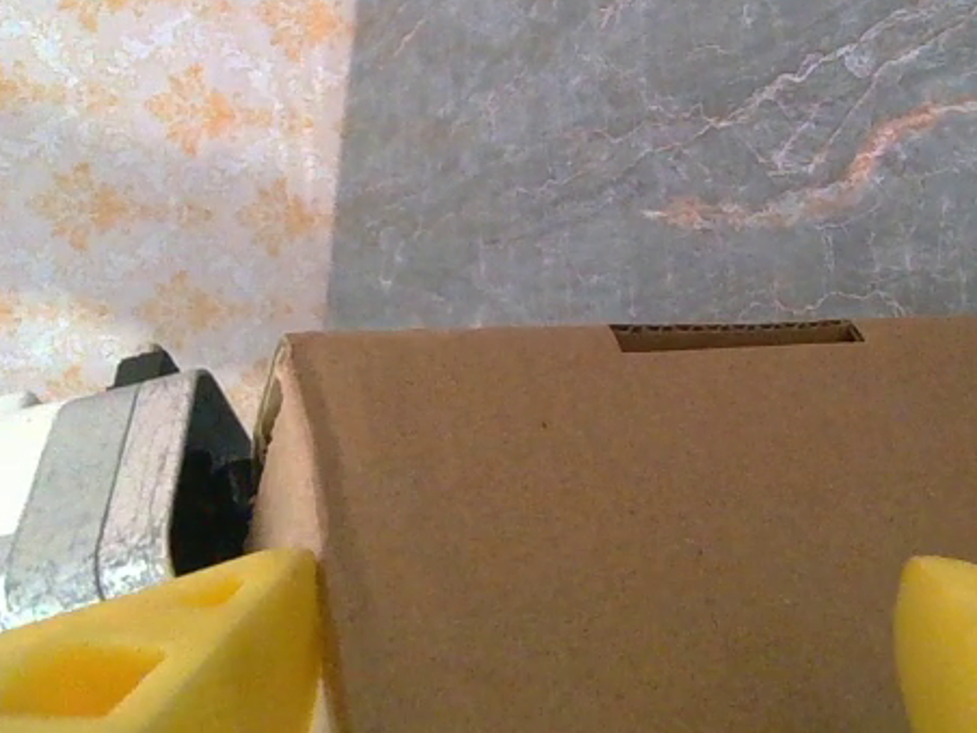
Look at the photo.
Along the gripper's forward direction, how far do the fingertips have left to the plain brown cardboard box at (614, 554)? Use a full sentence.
The remaining forward travel before the fingers are even with the plain brown cardboard box is 0.5 inches.
